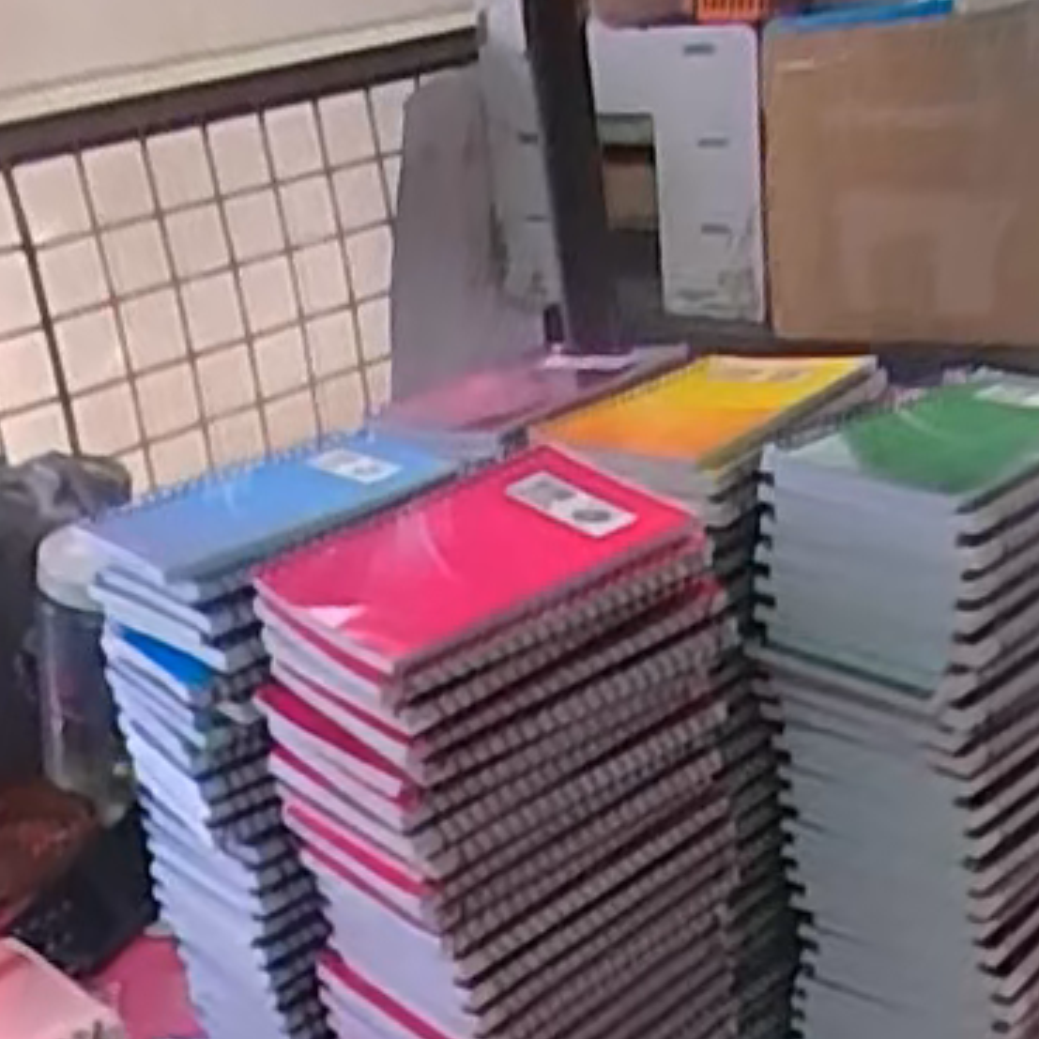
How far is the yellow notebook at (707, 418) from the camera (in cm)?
66.7
